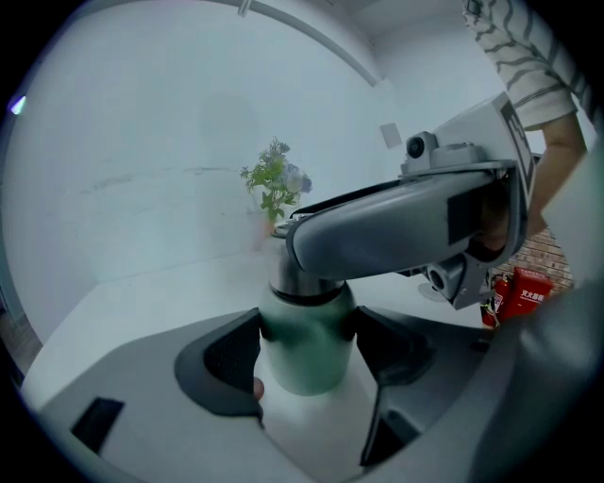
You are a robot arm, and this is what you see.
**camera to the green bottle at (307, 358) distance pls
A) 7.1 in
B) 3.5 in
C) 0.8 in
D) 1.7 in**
B

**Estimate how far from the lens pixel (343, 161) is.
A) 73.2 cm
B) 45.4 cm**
A

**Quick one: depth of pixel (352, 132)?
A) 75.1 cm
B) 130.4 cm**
A

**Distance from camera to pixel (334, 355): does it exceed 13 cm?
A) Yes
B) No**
B

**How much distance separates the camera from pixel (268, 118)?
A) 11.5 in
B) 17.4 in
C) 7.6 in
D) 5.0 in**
B

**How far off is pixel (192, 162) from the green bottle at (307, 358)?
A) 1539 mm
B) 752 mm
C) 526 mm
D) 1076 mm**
C

